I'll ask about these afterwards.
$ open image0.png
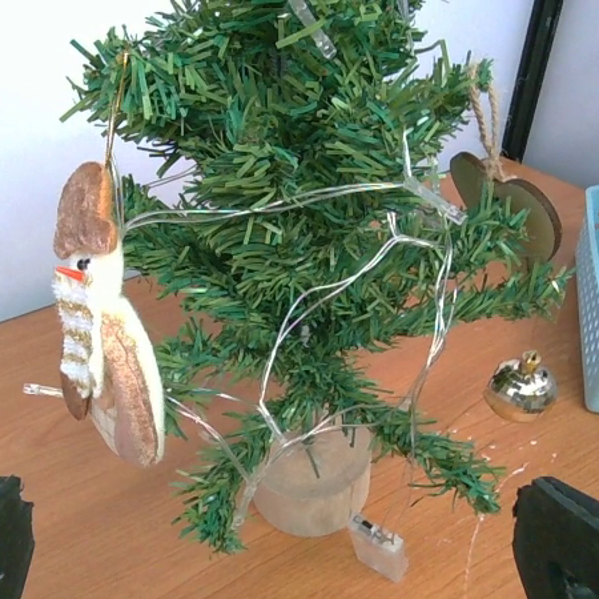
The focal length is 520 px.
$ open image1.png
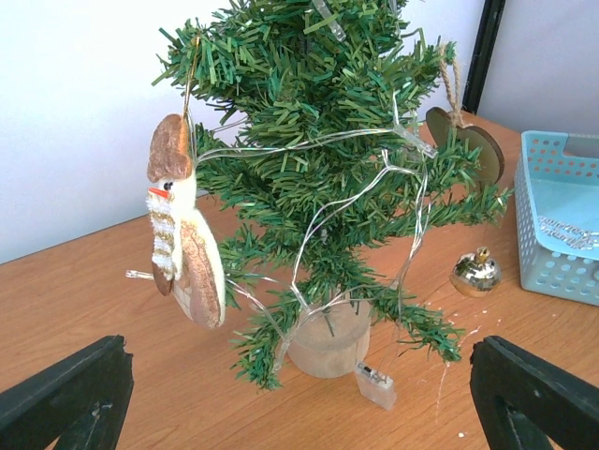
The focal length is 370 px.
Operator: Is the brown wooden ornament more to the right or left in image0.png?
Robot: right
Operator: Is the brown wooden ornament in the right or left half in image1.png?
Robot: right
